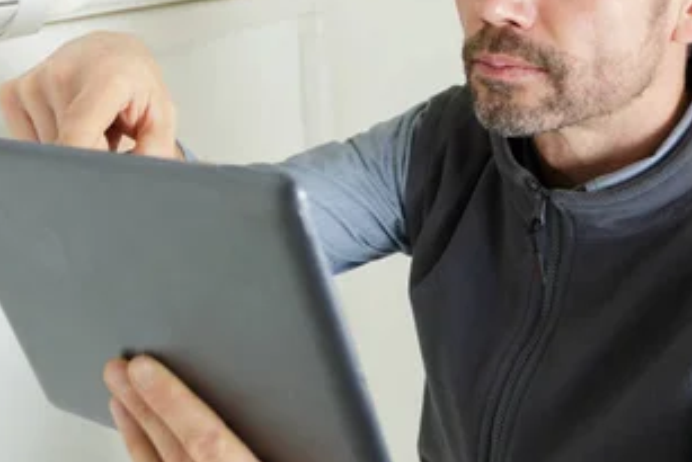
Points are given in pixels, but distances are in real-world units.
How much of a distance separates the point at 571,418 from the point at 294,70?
0.93 m

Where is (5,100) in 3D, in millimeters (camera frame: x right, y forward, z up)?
(-286, 750, 110)

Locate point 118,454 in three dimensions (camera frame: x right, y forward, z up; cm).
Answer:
(-29, 116, -28)

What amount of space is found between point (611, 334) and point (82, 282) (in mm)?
516

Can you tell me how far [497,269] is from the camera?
101cm

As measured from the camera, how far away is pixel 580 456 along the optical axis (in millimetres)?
892

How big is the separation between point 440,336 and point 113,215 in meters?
0.59

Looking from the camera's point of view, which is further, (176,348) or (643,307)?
(643,307)

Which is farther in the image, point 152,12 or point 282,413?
point 152,12

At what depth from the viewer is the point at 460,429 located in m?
1.03

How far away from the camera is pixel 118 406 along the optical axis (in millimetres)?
609

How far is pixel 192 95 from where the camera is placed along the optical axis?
1.27 meters

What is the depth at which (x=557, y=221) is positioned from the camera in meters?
0.92

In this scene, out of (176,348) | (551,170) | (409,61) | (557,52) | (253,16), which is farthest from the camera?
(409,61)

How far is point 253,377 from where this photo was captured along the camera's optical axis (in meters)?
0.53

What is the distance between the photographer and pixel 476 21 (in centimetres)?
90

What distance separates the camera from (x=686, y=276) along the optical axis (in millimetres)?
850

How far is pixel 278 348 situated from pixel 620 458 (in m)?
0.50

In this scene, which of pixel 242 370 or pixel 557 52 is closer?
pixel 242 370

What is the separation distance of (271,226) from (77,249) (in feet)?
0.59

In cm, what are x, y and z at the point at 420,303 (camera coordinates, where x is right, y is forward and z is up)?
(8, 106, -8)

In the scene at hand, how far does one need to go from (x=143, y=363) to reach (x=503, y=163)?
0.52 meters

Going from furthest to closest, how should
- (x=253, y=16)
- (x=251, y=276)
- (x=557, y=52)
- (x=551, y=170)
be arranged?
1. (x=253, y=16)
2. (x=551, y=170)
3. (x=557, y=52)
4. (x=251, y=276)
